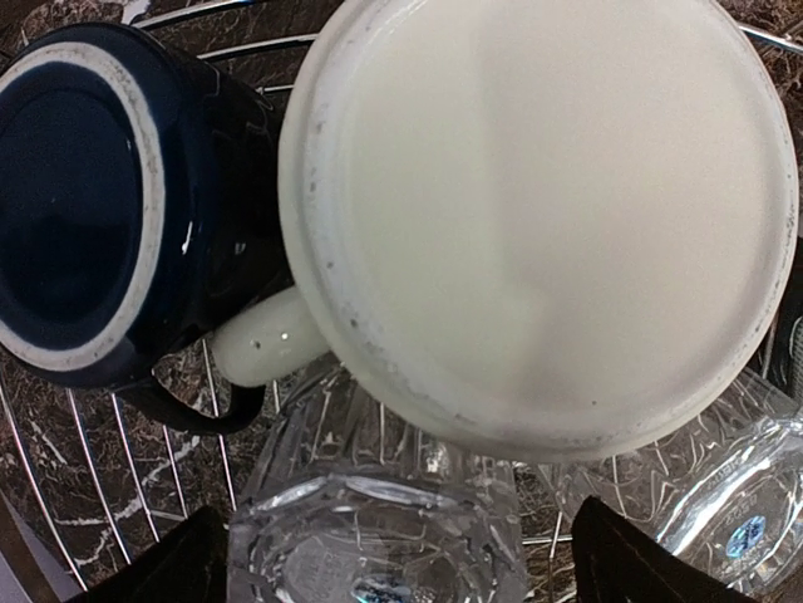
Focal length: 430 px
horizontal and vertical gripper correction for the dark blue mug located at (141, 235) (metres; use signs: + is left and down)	[+0.05, -0.07]
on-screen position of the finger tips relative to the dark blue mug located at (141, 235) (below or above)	below
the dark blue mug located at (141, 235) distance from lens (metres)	0.07
